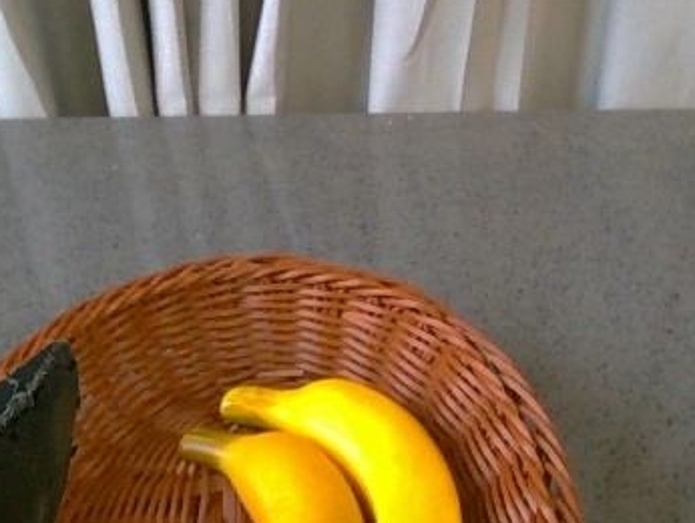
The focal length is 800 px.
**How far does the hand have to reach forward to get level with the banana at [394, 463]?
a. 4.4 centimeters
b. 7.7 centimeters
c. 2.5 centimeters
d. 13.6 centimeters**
d. 13.6 centimeters

